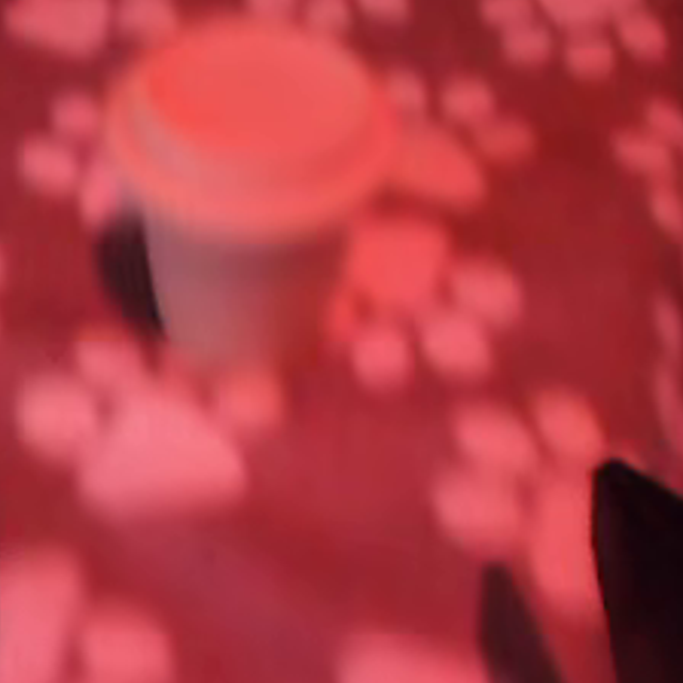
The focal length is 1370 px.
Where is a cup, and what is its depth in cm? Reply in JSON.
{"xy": [251, 132], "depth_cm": 16.5}
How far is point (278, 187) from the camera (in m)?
0.162
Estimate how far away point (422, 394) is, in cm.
18.7
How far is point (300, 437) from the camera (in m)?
0.182
